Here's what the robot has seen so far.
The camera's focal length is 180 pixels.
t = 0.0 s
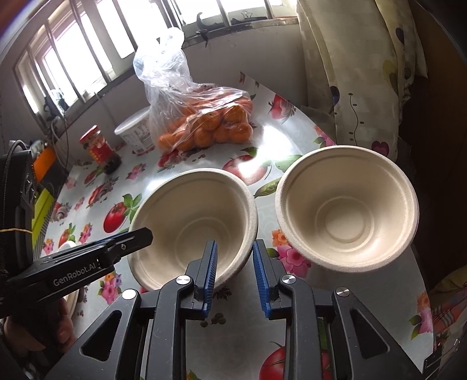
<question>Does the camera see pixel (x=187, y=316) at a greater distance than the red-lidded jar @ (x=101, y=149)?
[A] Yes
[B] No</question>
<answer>[B] No</answer>
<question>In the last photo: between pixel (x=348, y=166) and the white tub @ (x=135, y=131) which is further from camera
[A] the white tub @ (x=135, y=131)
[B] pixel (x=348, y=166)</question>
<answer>[A] the white tub @ (x=135, y=131)</answer>
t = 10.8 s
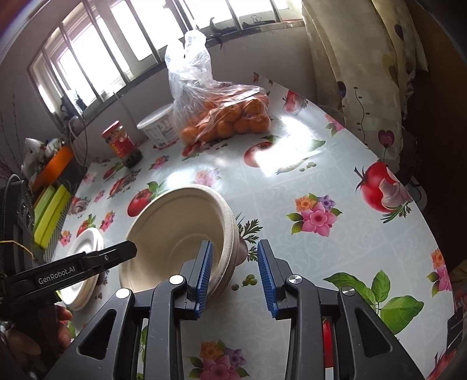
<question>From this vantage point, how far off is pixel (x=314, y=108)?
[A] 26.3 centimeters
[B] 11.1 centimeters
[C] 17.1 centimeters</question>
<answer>[A] 26.3 centimeters</answer>
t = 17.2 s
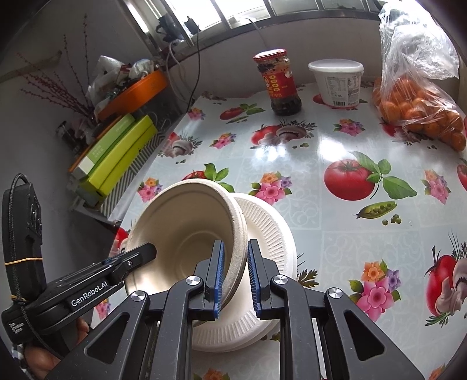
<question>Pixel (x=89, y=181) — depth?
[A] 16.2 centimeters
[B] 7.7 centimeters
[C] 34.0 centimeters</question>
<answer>[C] 34.0 centimeters</answer>
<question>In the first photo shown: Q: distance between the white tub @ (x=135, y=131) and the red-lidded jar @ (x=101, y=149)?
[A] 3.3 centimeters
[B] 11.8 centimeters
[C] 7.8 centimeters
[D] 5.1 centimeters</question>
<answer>[B] 11.8 centimeters</answer>
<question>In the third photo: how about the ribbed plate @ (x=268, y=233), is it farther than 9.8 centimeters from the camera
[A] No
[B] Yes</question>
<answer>[B] Yes</answer>
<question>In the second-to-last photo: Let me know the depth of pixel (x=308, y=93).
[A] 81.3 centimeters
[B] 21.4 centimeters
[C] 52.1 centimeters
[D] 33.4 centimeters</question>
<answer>[C] 52.1 centimeters</answer>
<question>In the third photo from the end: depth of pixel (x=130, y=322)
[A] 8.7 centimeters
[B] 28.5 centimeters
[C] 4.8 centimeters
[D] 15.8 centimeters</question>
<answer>[C] 4.8 centimeters</answer>
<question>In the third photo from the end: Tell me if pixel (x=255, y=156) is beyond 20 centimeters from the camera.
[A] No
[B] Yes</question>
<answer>[B] Yes</answer>
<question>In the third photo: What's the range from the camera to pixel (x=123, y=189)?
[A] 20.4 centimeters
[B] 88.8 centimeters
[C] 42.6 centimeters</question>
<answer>[C] 42.6 centimeters</answer>
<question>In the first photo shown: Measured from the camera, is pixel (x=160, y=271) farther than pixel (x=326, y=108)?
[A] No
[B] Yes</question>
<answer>[A] No</answer>
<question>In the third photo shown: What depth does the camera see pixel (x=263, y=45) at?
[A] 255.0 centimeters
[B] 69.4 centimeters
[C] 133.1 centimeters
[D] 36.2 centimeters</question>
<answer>[D] 36.2 centimeters</answer>
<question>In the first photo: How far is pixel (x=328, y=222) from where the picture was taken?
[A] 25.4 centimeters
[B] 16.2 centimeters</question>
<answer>[B] 16.2 centimeters</answer>
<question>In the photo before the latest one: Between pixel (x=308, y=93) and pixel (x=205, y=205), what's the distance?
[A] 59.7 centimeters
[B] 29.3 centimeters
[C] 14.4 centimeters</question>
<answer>[A] 59.7 centimeters</answer>
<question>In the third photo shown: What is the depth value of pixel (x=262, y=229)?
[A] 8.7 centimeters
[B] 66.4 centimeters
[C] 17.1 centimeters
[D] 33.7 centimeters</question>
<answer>[C] 17.1 centimeters</answer>
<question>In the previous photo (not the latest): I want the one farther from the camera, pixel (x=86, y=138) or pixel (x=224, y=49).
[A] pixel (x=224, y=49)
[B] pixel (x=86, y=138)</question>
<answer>[B] pixel (x=86, y=138)</answer>
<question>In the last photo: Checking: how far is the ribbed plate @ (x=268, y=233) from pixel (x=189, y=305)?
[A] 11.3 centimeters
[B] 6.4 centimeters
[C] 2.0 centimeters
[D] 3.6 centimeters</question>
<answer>[A] 11.3 centimeters</answer>
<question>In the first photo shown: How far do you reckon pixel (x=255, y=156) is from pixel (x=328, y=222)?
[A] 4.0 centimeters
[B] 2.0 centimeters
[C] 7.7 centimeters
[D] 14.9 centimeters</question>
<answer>[D] 14.9 centimeters</answer>
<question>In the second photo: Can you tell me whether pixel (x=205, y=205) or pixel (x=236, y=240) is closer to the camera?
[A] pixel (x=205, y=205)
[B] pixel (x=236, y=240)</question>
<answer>[B] pixel (x=236, y=240)</answer>
